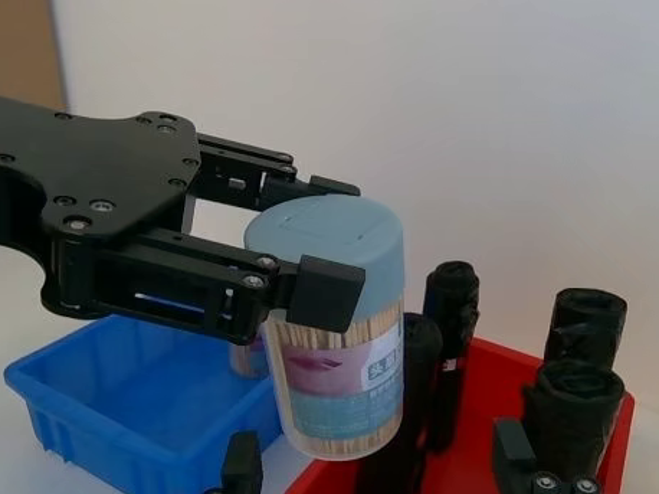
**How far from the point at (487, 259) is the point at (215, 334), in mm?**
about 463 millimetres

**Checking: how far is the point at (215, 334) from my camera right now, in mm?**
about 146 millimetres

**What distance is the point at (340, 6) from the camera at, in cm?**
about 56.4 centimetres

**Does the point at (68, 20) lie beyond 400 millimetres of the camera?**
yes

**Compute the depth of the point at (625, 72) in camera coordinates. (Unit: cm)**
about 44.6 centimetres

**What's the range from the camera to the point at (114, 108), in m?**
about 0.797 metres

